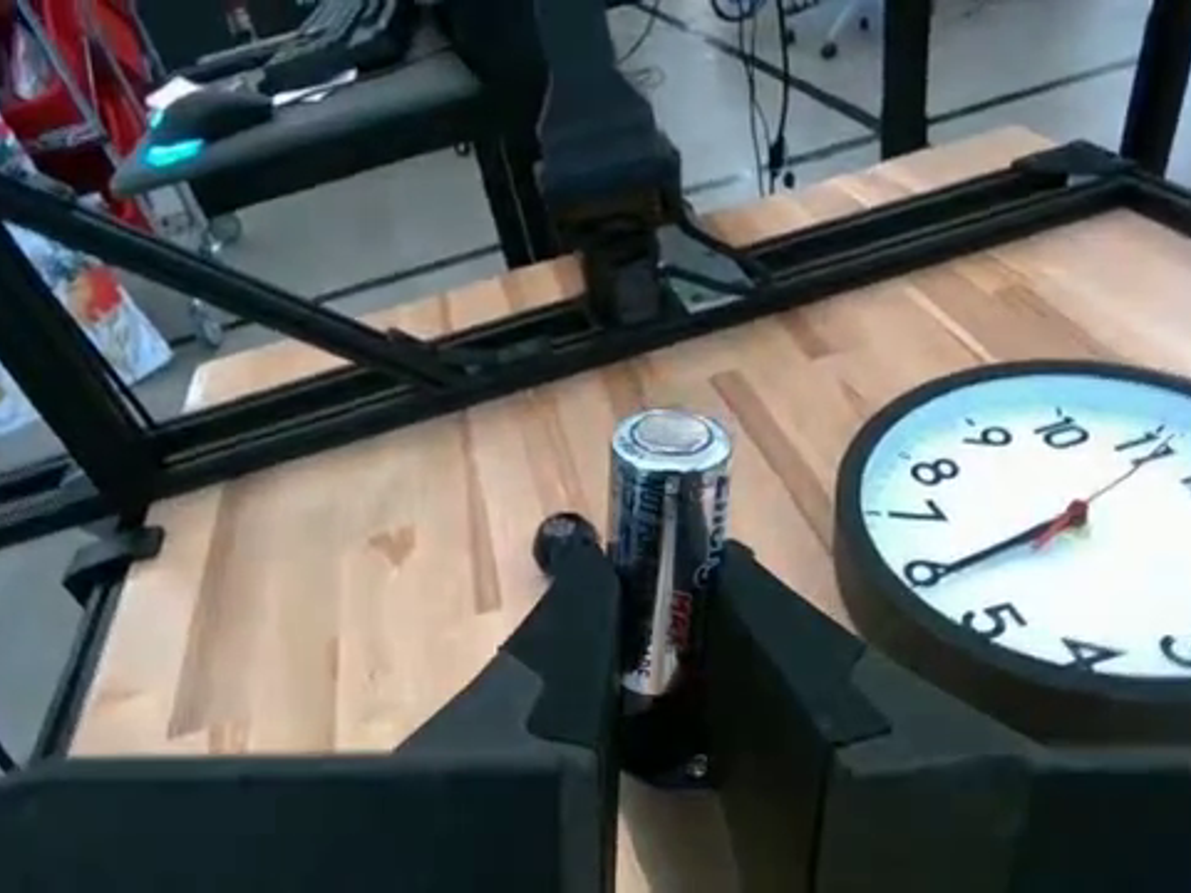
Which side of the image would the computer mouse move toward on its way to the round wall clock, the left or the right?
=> right
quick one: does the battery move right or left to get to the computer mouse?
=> left
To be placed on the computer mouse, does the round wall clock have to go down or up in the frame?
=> up
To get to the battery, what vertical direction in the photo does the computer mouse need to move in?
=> down
